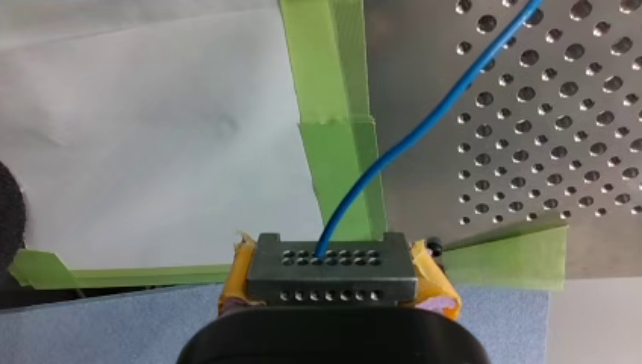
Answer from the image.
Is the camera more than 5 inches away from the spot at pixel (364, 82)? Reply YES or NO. YES
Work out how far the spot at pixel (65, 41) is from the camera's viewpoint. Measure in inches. I'd say 9.9 inches.
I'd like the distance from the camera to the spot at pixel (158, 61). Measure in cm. I'd estimate 25.1 centimetres.
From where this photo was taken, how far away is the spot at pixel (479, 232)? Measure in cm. It's 30.8 centimetres away.
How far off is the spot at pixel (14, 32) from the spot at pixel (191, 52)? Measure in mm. Roughly 103 millimetres in a straight line.
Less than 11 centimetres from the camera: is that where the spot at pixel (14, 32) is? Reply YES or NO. NO
